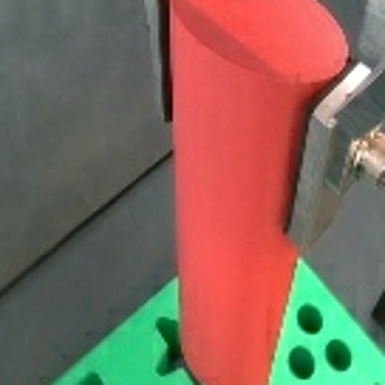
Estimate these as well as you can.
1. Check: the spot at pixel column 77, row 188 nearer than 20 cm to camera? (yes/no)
no
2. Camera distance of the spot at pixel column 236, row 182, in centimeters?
~13.9 cm
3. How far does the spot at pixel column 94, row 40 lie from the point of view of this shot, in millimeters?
~464 mm
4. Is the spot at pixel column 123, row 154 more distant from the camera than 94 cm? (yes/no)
no
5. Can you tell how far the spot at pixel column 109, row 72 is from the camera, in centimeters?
~47.1 cm
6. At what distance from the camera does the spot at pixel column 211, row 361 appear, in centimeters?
~19.6 cm
